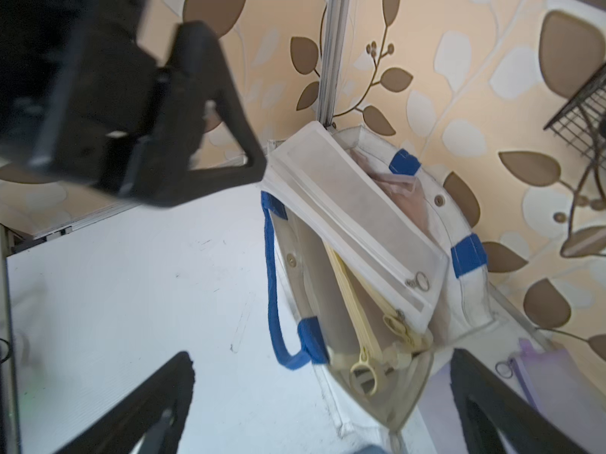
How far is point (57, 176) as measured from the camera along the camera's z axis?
0.271ft

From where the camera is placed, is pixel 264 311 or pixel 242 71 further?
pixel 242 71

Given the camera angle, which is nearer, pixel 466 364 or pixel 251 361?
pixel 466 364

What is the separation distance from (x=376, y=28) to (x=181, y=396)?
2.060 feet

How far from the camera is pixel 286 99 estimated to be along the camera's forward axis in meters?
0.694

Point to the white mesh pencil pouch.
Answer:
(353, 220)

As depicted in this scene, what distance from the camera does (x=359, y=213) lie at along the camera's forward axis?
11.31 inches

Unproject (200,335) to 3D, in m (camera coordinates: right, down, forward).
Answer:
(-0.164, 0.163, 0.424)

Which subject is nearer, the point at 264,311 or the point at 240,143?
the point at 240,143

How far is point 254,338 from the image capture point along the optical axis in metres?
0.425

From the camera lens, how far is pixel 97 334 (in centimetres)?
42.7

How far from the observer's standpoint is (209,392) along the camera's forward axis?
0.385m

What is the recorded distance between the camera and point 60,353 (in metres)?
0.413

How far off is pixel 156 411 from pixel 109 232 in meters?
0.570

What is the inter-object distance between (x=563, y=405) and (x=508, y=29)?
0.532 meters

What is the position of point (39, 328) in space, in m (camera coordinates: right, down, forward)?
(-0.418, 0.151, 0.432)

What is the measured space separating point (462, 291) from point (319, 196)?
0.608ft

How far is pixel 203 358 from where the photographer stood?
407 millimetres
